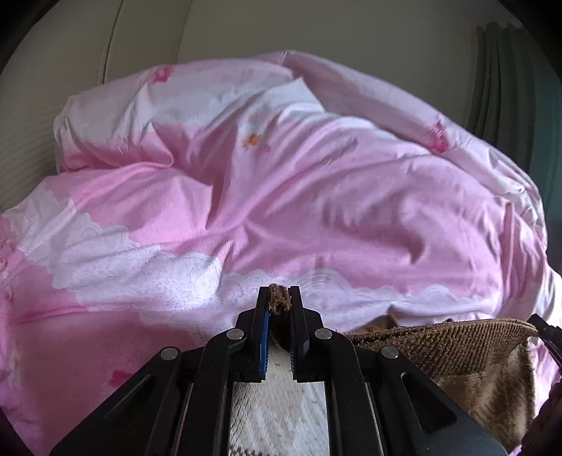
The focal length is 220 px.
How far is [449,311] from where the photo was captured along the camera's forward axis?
7.39 inches

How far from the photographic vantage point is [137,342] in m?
0.138

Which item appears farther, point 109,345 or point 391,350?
point 109,345

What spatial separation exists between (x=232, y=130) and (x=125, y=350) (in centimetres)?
31.4

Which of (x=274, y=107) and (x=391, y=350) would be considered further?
(x=274, y=107)

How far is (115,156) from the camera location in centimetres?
30.3

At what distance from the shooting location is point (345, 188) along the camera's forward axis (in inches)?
11.19

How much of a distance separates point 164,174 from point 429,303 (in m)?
0.415

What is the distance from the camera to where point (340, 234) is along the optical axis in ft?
0.903

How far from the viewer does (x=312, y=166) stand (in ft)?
0.967

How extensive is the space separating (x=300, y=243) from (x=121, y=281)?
21.4 cm

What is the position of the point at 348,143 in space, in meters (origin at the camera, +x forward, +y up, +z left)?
(0.289, 0.142, -0.106)

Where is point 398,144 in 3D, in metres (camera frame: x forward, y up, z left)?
(0.292, 0.154, -0.199)

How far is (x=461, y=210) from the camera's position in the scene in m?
0.248

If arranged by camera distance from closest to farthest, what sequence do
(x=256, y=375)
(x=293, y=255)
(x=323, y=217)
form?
1. (x=256, y=375)
2. (x=293, y=255)
3. (x=323, y=217)

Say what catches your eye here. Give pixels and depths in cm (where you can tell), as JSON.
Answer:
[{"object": "pale wall", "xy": [316, 25]}, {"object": "rumpled pink duvet", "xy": [281, 196], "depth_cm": 30.2}, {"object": "dark green curtain", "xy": [509, 87]}]

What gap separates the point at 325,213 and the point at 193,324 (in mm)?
212

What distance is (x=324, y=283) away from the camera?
223mm
